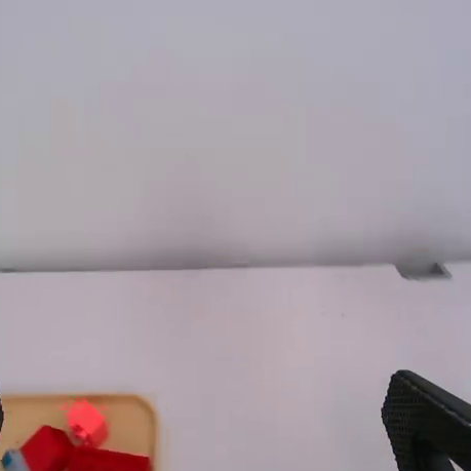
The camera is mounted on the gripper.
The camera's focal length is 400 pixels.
From the end effector fingertips to the red block at pixel <109, 470> it is 10.8 inches.
